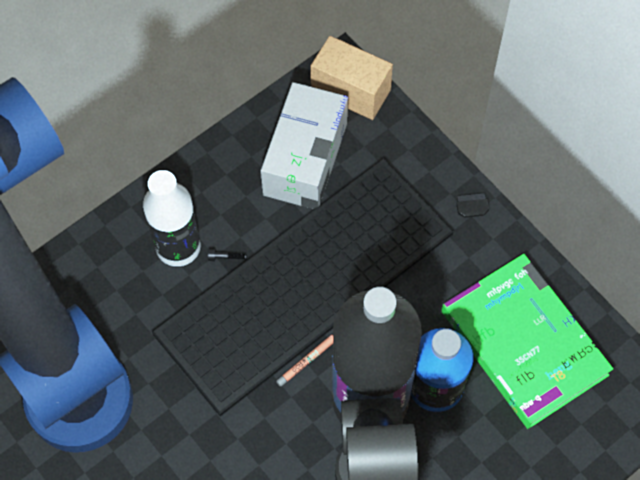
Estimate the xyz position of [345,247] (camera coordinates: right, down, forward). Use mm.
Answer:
(31, 9, 1597)

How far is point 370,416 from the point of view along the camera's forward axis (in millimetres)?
1259

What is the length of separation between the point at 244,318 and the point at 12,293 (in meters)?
0.362

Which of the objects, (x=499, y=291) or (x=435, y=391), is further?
(x=499, y=291)

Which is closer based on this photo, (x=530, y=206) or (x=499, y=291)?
(x=499, y=291)

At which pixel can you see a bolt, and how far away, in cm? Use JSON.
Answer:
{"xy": [224, 255], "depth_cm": 159.6}

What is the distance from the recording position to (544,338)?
60.55 inches

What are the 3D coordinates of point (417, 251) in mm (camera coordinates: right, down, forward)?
(117, 14, 1594)

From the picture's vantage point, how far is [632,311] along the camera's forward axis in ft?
7.894

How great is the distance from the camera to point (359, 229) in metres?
1.603

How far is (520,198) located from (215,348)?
3.608ft

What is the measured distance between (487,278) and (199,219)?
357mm

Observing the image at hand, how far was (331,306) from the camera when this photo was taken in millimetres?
1563

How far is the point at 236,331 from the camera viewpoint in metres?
1.554

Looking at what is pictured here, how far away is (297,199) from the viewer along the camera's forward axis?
5.319 feet

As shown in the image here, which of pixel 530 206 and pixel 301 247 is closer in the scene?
pixel 301 247

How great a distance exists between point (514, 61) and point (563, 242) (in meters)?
0.431

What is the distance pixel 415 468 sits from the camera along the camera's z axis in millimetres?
1146
